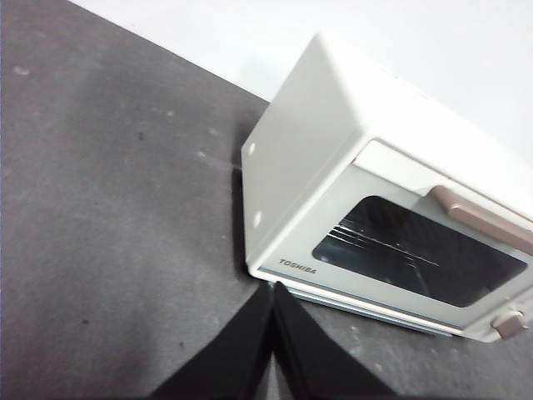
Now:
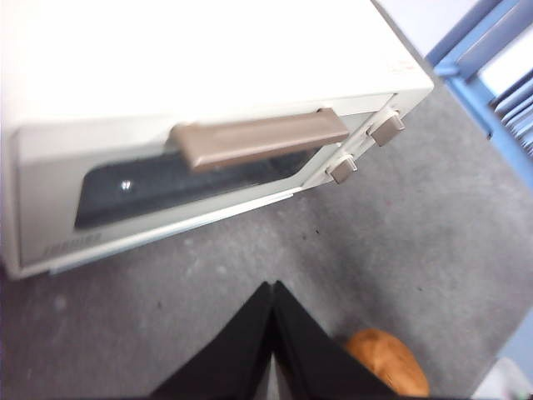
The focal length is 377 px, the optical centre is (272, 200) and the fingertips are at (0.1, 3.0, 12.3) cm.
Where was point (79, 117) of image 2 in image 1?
[402, 146]
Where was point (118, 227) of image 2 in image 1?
[330, 273]
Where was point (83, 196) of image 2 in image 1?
[343, 220]
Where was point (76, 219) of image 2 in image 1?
[319, 243]
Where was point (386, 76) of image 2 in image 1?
out of view
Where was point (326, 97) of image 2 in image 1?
out of view
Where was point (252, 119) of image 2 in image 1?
[482, 206]
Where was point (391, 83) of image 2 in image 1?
out of view
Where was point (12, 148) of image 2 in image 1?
[361, 149]
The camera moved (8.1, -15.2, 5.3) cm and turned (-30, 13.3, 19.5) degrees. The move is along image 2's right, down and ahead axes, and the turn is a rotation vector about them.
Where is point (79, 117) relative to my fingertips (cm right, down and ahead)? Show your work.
In image 1: (402, 146)
Lens distortion: small
Corrected for the turn = (402, 146) rotated by (30, -13.3, -19.5) degrees = (262, -122)
Shift in y = -122 - 117 = -239 px
Pixels from centre = -122 - 200 = -322 px
Depth = (focal length * move down - pixels from centre * move ahead) / shift = (377 * (-15.2) - (-322) * 5.3) / (-239) = (-5730.4 - (-1706.6)) / (-239) = -4023.8 / (-239) = 16.8 cm
Right of the camera = (x - centre x) * depth / focal length = (79 - 272) * 16.8 / 377 = -8.6 cm
Down from the camera = (y - centre y) * depth / focal length = (117 - 200) * 16.8 / 377 = -3.7 cm
Offset = (right, down, depth) - fingertips = (-8.6, -3.7, 16.8) - (0.1, 3.0, 12.3) = (-8.7, -6.7, 4.5) cm
Between the fingers? no
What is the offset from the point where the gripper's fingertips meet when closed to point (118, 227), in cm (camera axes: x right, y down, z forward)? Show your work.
In image 1: (330, 273)
Lens distortion: small
Corrected for the turn = (330, 273) rotated by (30, -13.3, -19.5) degrees = (229, 64)
Shift in y = 64 - 227 = -163 px
Pixels from centre = 64 - 200 = -136 px
Depth = (focal length * move down - pixels from centre * move ahead) / shift = (377 * (-15.2) - (-136) * 5.3) / (-163) = (-5730.4 - (-720.8)) / (-163) = -5009.6 / (-163) = 30.7 cm
Right of the camera = (x - centre x) * depth / focal length = (118 - 272) * 30.7 / 377 = -12.5 cm
Down from the camera = (y - centre y) * depth / focal length = (227 - 200) * 30.7 / 377 = 2.2 cm
Offset = (right, down, depth) - fingertips = (-12.5, 2.2, 30.7) - (0.1, 3.0, 12.3) = (-12.6, -0.8, 18.4) cm
Between the fingers? no
